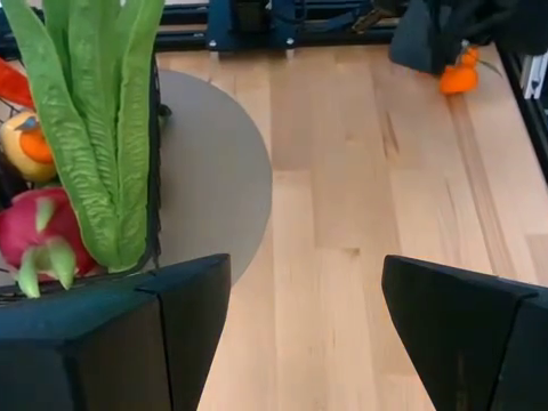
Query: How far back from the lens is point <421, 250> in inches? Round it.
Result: Approximately 16 inches
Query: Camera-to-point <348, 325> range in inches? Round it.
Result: Approximately 15 inches
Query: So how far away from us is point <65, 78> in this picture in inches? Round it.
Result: Approximately 9 inches
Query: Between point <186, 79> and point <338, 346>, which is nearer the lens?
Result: Point <338, 346>
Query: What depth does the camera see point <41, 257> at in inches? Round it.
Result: Approximately 12 inches
